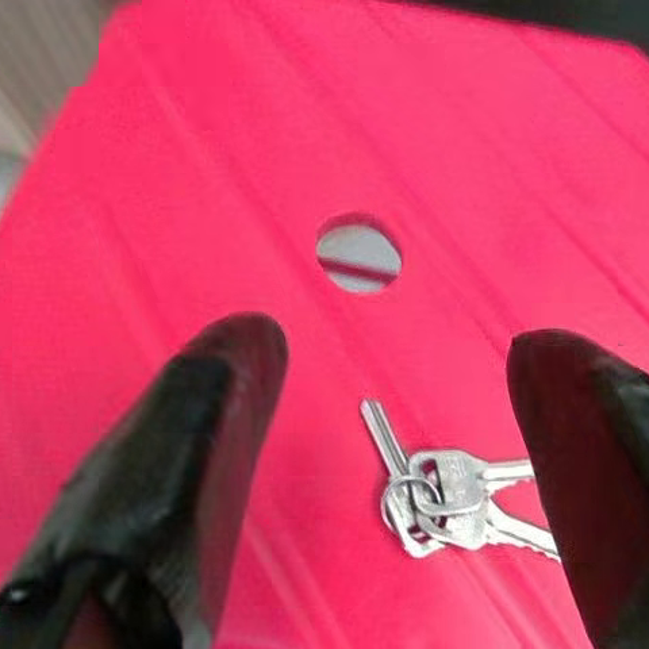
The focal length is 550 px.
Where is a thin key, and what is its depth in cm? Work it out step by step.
Position in the image: (468, 479)
Endpoints: (469, 454), (475, 510)
Apparent span = √((475 - 469)² + (510 - 454)²) = 56 px
Real span ≈ 1.5 cm
Depth = focal length × real span / apparent span = 550 × 1.5 / 56 = 14.7 cm
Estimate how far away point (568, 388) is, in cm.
7.8
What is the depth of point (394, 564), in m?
0.15
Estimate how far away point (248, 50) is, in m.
0.22
